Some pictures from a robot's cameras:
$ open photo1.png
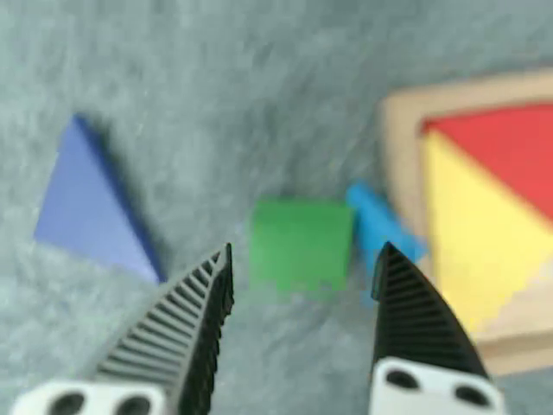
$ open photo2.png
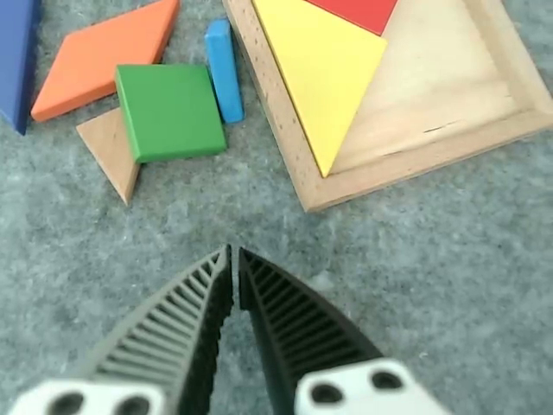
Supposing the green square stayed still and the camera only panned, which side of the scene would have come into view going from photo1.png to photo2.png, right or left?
Right

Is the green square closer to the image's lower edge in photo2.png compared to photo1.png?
No

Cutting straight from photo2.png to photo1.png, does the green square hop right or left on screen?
Right

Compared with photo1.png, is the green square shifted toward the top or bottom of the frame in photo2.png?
Top

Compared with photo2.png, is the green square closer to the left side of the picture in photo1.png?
No

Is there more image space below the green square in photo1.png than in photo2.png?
No

